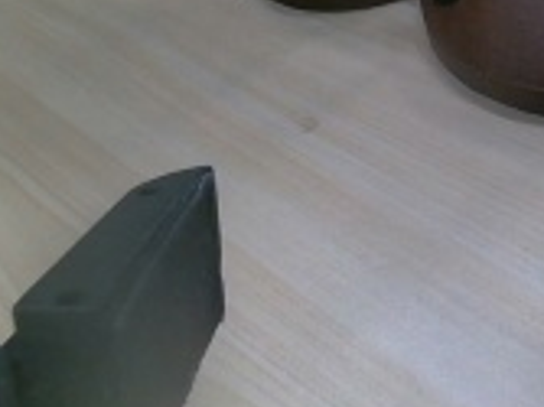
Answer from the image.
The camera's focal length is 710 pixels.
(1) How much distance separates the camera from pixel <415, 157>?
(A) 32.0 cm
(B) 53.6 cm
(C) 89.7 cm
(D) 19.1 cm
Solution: D
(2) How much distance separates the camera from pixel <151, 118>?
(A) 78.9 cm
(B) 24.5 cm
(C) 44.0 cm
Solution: B
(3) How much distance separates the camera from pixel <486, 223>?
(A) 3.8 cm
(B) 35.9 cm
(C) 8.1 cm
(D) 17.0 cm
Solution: D
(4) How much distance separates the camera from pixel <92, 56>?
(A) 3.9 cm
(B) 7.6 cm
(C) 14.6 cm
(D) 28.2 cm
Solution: D
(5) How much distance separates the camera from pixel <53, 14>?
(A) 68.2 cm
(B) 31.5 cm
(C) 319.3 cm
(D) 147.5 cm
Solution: B
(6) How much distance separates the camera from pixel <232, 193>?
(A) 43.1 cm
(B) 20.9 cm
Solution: B
